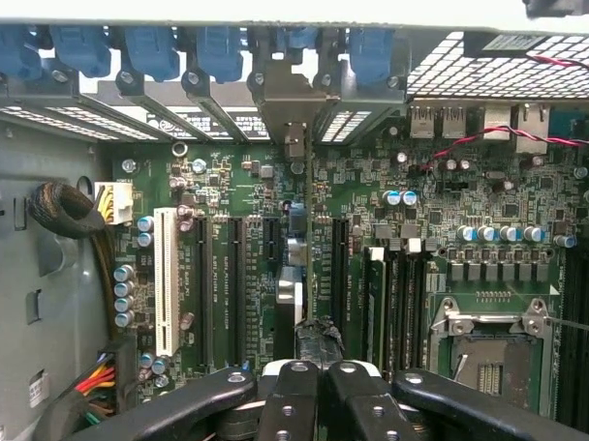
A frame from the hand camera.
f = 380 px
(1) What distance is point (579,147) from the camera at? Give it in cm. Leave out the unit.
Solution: 22.6
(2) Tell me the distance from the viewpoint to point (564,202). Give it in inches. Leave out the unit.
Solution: 9.0
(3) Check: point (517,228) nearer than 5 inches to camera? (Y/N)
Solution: N
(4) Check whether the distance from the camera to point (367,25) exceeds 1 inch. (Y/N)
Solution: Y
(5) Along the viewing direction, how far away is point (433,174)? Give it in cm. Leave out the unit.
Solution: 22.4
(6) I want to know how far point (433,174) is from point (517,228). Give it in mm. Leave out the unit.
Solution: 63
